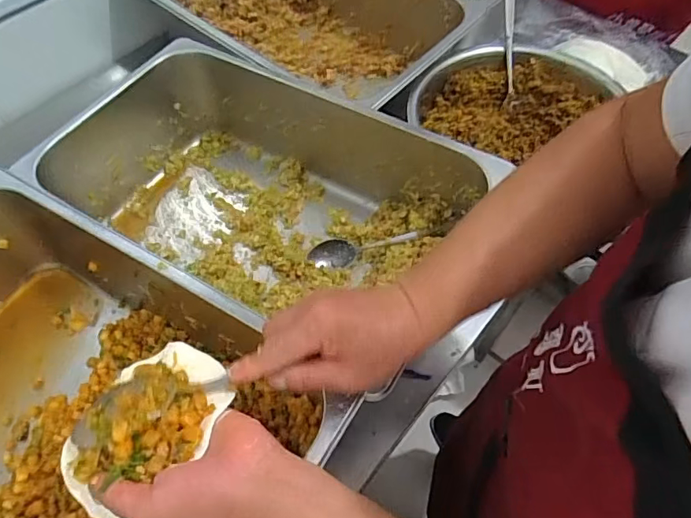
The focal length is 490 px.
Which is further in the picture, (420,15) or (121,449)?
(420,15)

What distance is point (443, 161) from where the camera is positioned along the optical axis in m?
0.605

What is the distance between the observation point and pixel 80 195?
0.675 m

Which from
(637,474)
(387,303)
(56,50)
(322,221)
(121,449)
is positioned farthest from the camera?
(56,50)

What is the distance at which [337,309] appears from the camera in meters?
0.349

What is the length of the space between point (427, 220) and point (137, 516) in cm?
47.8

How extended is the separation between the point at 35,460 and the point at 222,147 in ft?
1.652

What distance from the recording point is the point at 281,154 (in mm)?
762

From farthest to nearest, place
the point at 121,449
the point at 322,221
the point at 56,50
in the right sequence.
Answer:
the point at 56,50, the point at 322,221, the point at 121,449

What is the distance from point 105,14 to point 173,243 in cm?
44.1

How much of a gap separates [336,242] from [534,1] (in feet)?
2.371

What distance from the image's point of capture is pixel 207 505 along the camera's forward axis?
287mm

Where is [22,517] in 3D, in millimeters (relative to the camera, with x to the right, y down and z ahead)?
(-324, 259, 480)

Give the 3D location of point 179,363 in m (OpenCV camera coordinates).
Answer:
(-0.124, 0.078, 0.363)

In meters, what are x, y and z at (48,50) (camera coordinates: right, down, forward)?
(-0.491, -0.344, 0.818)

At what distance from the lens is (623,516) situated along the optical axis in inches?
8.64

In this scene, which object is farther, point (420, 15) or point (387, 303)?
point (420, 15)

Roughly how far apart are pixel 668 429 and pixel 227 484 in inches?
9.24

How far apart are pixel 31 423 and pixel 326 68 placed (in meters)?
0.716

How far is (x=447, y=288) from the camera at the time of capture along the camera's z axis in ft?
1.237

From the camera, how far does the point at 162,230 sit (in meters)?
0.710

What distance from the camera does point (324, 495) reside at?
306 mm

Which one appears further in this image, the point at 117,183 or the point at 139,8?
the point at 139,8
